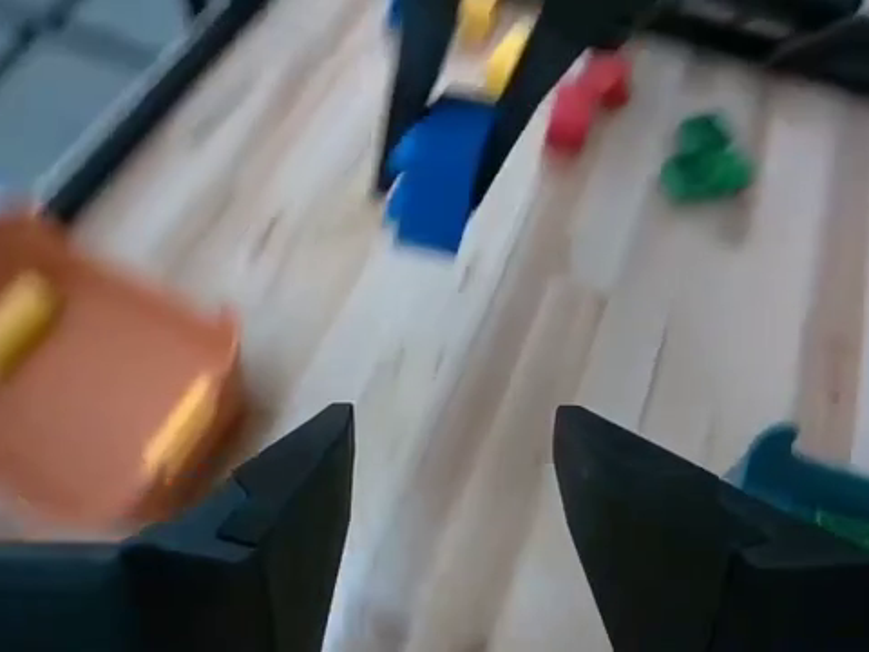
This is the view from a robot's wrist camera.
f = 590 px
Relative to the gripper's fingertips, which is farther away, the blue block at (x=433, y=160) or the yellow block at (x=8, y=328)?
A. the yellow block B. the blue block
A.
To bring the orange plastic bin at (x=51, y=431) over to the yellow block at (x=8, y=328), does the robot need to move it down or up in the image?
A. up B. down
A.
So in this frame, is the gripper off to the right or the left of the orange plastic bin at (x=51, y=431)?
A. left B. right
B.
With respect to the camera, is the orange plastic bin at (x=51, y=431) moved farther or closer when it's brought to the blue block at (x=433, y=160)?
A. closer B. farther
A.
